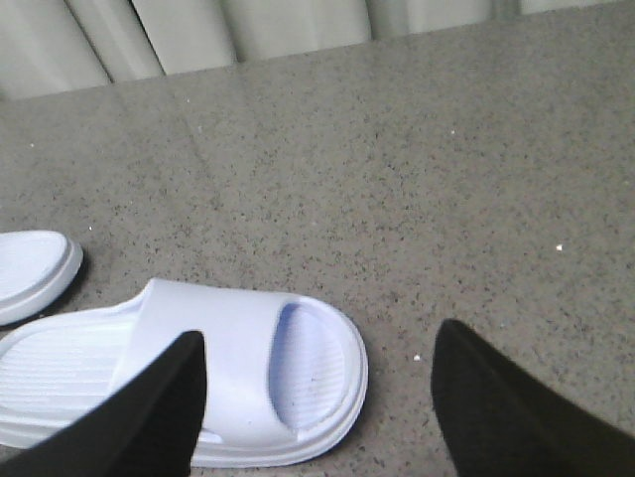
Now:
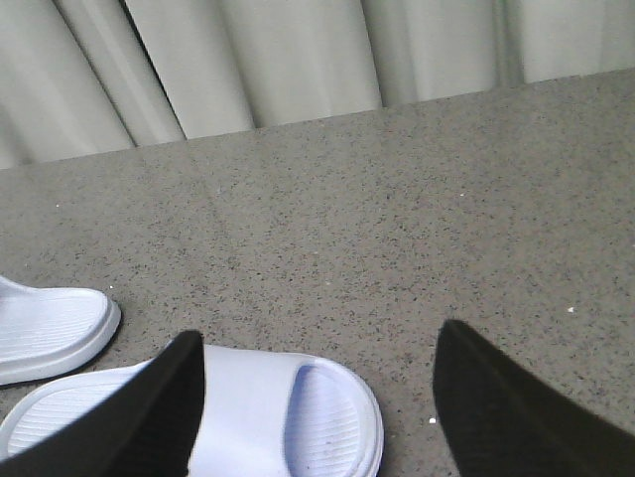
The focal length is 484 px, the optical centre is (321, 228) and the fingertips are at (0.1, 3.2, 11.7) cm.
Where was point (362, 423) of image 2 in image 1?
[347, 360]
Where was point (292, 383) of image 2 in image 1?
[276, 321]
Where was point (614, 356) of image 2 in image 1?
[601, 292]
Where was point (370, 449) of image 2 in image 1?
[354, 386]
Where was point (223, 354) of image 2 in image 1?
[206, 293]
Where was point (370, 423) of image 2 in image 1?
[355, 360]
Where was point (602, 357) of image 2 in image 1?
[589, 293]
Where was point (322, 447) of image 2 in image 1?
[307, 384]
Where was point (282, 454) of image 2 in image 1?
[266, 391]
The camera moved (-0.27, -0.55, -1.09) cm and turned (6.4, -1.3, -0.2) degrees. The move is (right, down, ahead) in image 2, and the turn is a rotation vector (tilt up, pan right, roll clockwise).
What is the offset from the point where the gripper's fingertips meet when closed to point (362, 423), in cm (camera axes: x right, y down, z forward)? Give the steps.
Same point in image 1: (347, 360)
Lens distortion: small
Without the rotation = (347, 360) rotated by (-6.4, 1.3, 0.2) degrees = (359, 421)
Shift in x = 359 - 362 = -3 px, too small to triangulate
Depth ≈ 26.2 cm
Right of the camera = (x - centre x) * depth / focal length = (362 - 321) * 26.2 / 484 = 2.2 cm
Down from the camera = (y - centre y) * depth / focal length = (423 - 228) * 26.2 / 484 = 10.6 cm
From the fingertips = (right, down, depth) - fingertips = (2.2, 10.6, 26.2) - (0.1, 3.2, 11.7) = (2.1, 7.4, 14.5) cm
Would the fingertips close on that exact spot? no
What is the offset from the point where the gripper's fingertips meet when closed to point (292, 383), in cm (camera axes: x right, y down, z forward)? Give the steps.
Same point in image 1: (276, 321)
Lens distortion: small
Without the rotation = (276, 321) rotated by (-6.4, 1.3, 0.2) degrees = (286, 378)
Shift in x = 286 - 292 = -6 px, too small to triangulate
Depth ≈ 27.4 cm
Right of the camera = (x - centre x) * depth / focal length = (292 - 321) * 27.4 / 484 = -1.6 cm
Down from the camera = (y - centre y) * depth / focal length = (383 - 228) * 27.4 / 484 = 8.8 cm
From the fingertips = (right, down, depth) - fingertips = (-1.6, 8.8, 27.4) - (0.1, 3.2, 11.7) = (-1.7, 5.6, 15.7) cm
Would the fingertips close on that exact spot? no
